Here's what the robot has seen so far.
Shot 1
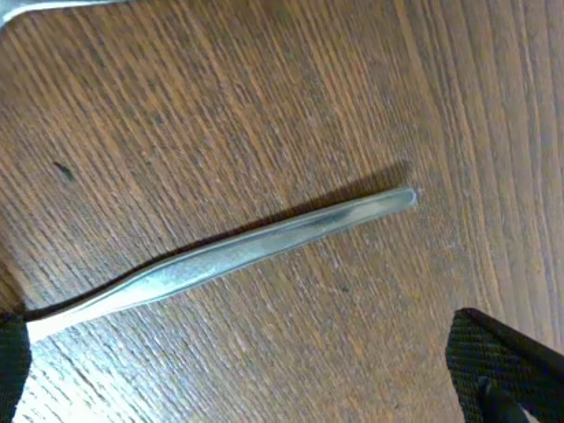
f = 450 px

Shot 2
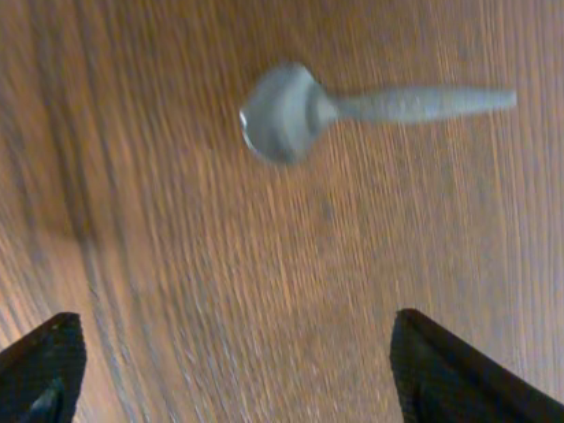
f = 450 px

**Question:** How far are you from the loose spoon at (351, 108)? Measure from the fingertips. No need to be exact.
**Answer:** 8 cm

